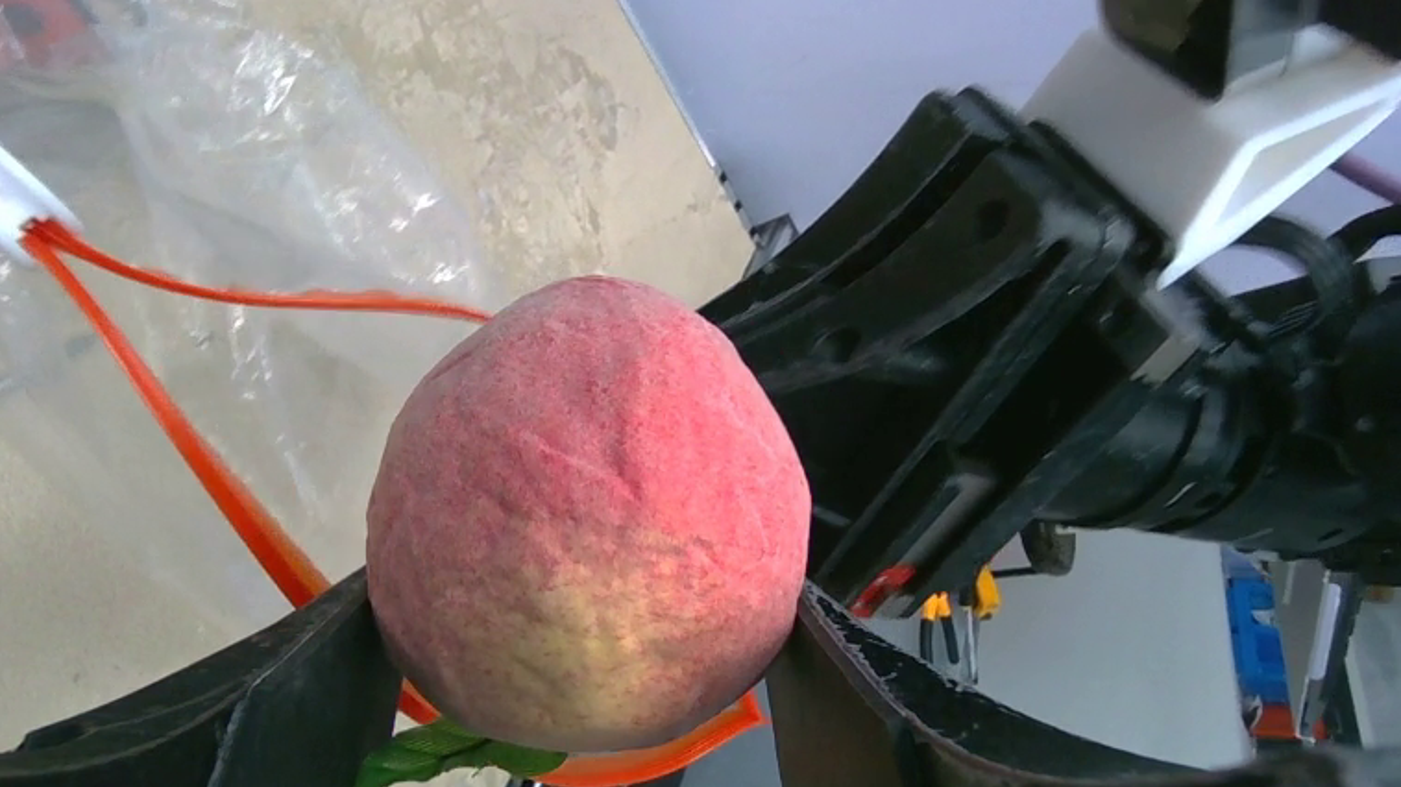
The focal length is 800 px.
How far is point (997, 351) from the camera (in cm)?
14.2
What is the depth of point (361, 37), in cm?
41.0
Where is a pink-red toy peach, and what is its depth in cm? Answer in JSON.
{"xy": [588, 508], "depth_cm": 9.9}
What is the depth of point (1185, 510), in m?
0.179
